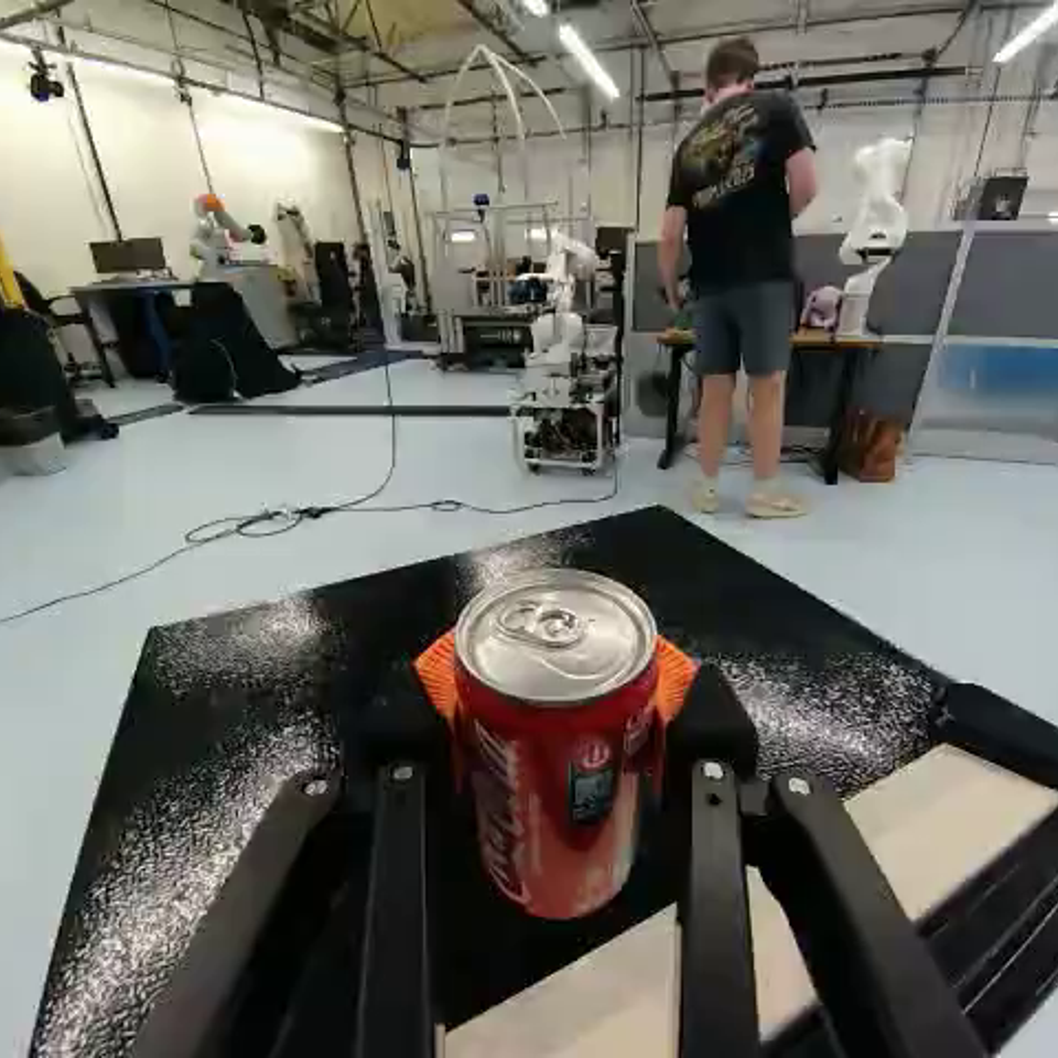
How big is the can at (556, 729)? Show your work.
Real span ≈ 11.3 cm
Edges: (556, 569), (556, 918)
Span in the image = 918 − 569 = 349 px
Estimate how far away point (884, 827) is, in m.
0.241
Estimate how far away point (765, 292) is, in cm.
216.6
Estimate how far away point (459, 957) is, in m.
0.200
